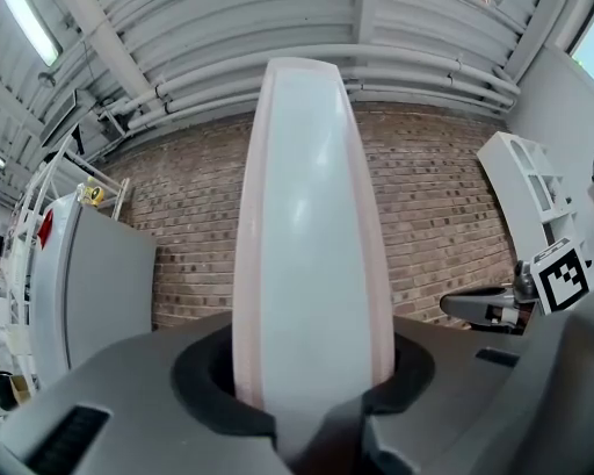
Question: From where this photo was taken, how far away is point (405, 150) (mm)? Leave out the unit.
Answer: 988

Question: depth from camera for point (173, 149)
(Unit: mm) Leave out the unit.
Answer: 1203

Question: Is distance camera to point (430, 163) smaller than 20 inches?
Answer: no

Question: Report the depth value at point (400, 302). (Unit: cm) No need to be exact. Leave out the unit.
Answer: 77

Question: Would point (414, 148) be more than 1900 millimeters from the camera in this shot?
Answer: no

